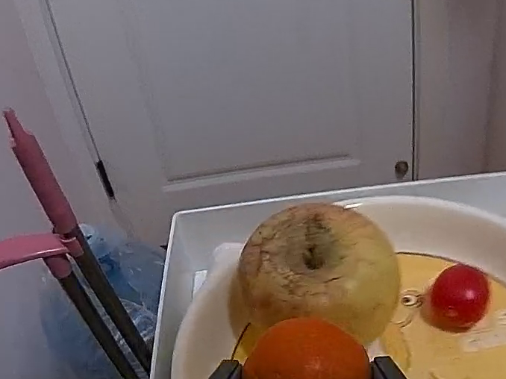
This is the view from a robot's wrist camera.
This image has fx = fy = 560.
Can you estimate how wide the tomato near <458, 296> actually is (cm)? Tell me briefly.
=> Somewhere near 3.0 centimetres.
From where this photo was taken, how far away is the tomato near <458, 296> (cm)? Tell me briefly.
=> 26.0 centimetres or so.
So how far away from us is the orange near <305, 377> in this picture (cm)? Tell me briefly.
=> Its depth is about 13.2 centimetres.
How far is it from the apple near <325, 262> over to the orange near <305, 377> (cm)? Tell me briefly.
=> That's roughly 10.3 centimetres.
